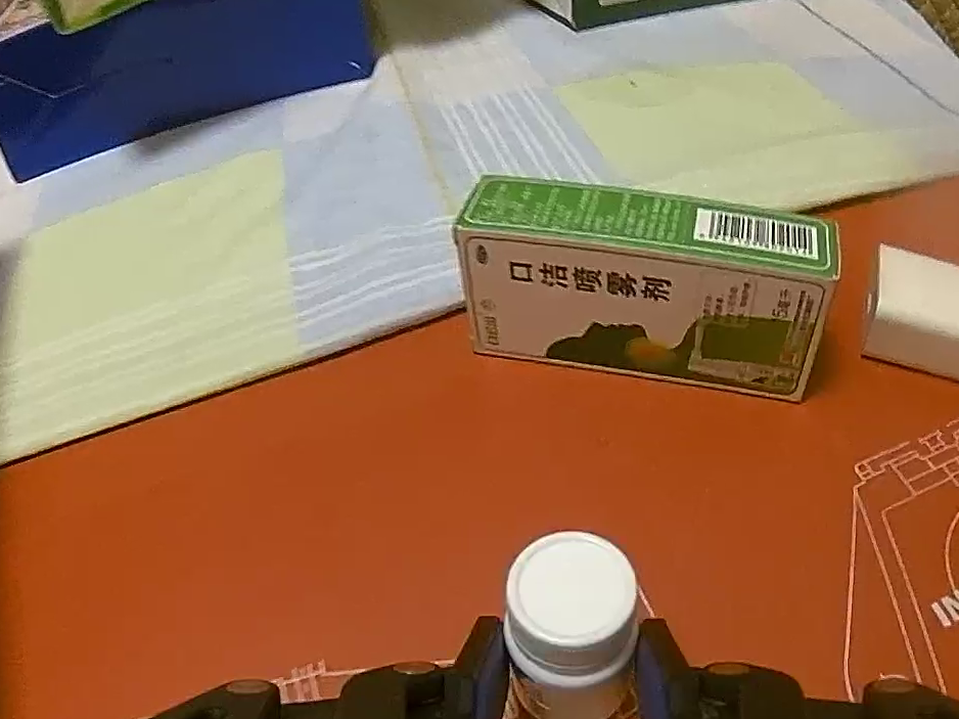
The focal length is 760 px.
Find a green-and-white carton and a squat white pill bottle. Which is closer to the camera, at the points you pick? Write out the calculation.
Green-and-white carton: at (631, 281), depth ≈ 22.6 cm
Squat white pill bottle: at (574, 591), depth ≈ 13.6 cm
Compare the depths: 13.6 < 22.6
Answer: squat white pill bottle
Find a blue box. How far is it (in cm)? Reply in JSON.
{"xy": [273, 28], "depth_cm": 34.2}
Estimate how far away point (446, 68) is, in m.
0.391
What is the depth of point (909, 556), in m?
0.214
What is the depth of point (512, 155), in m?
0.334
